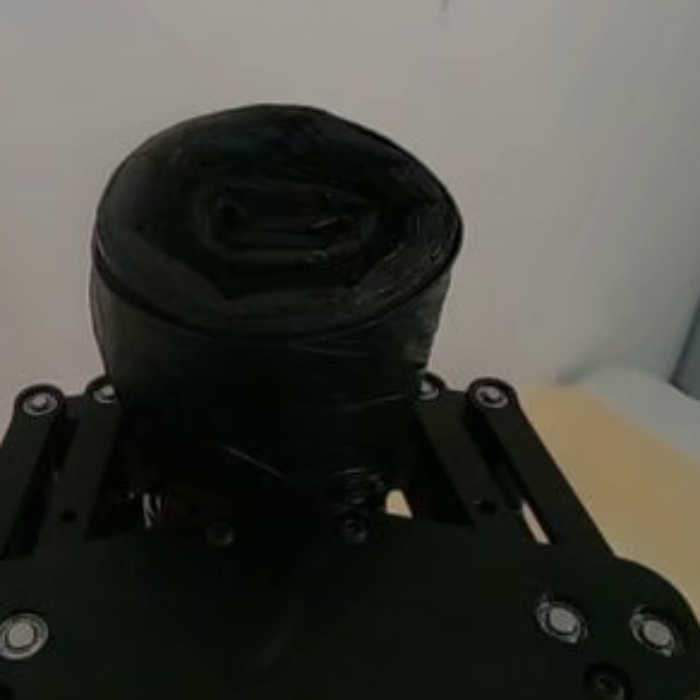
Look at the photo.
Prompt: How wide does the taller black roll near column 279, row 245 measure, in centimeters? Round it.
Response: Approximately 5 cm.

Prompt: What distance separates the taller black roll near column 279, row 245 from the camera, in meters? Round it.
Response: 0.13 m, roughly.

